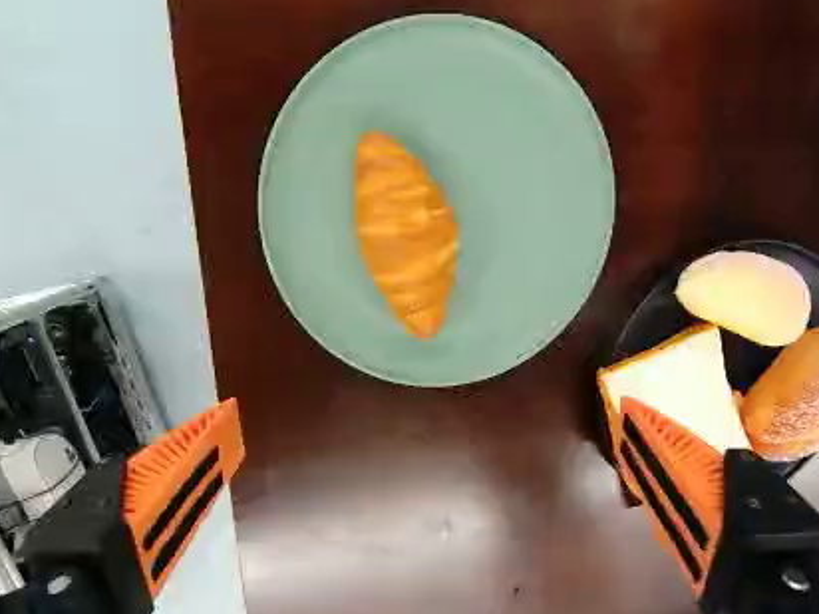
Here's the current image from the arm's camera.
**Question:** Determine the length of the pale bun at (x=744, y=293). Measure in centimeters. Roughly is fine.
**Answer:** 10 centimeters

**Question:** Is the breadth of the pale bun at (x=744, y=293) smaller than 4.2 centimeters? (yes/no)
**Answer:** No

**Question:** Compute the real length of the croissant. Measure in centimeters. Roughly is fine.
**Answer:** 12 centimeters

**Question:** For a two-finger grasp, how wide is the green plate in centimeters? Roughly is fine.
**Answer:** 25 centimeters

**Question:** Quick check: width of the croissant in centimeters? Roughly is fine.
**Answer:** 7 centimeters

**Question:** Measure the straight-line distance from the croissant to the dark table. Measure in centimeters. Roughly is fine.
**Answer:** 30 centimeters

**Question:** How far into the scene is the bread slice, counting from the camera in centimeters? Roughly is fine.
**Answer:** 37 centimeters

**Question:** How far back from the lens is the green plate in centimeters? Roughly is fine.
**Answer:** 34 centimeters

